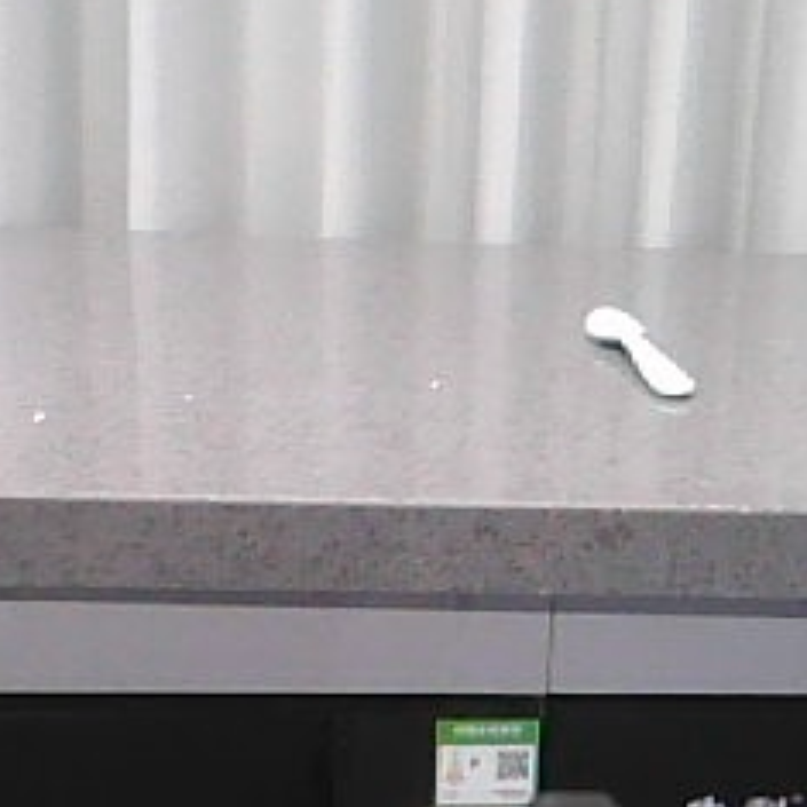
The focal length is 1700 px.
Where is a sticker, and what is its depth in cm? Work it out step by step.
Pixel: (482, 757)
Opposite edges: (437, 764), (537, 764)
Size in pixels = 537 − 437 = 100 px
Physical size ≈ 4.1 cm
Depth = focal length × physical size ÷ size in pixels = 1700 × 4.1 ÷ 100 = 69.7 cm
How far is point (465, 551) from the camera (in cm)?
65.9
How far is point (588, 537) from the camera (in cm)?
65.6
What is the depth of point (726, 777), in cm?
70.2
